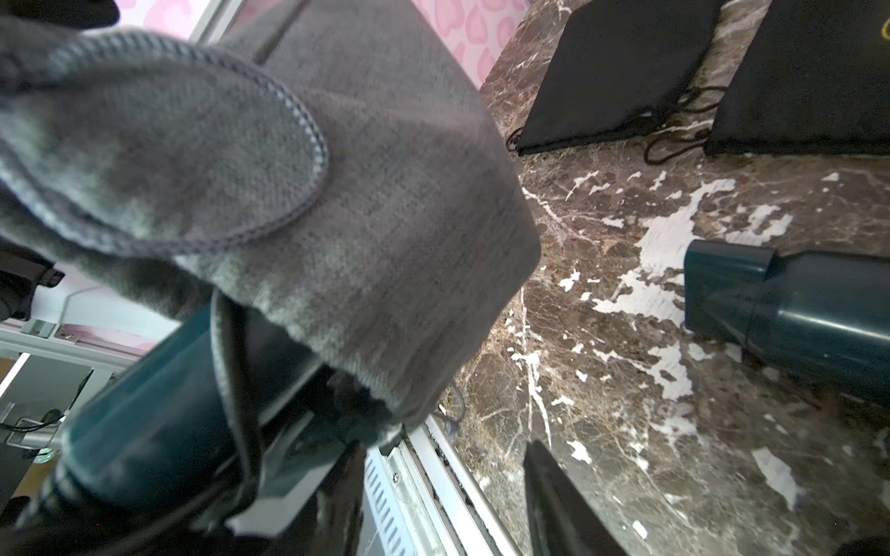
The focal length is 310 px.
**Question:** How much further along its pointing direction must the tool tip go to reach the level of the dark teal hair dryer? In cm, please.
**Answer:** 7.1

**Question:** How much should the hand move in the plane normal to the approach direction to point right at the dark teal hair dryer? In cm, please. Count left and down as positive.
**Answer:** [-17.8, -0.7]

